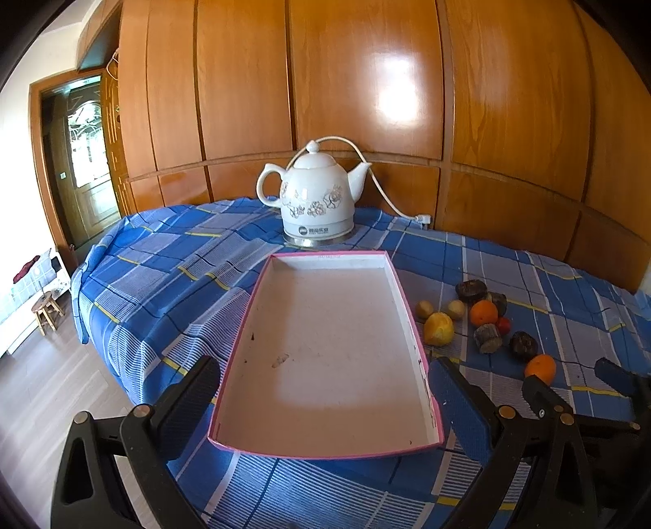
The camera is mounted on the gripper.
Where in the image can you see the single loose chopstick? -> single loose chopstick not visible
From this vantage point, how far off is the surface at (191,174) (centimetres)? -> 81.6
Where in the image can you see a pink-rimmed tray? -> (339,339)
